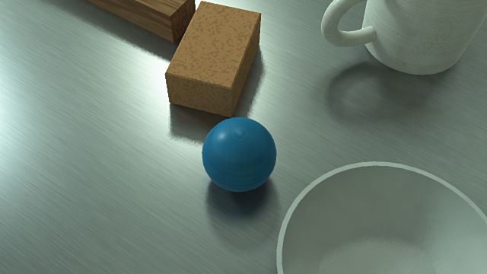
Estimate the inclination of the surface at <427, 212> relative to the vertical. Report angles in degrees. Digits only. 41
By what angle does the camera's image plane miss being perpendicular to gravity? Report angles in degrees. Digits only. 34
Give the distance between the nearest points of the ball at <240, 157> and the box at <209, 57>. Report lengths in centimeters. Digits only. 2
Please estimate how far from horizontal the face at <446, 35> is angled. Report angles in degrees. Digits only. 87
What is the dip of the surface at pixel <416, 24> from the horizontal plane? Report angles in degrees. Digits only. 87
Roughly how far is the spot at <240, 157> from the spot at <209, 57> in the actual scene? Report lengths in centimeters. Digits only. 8
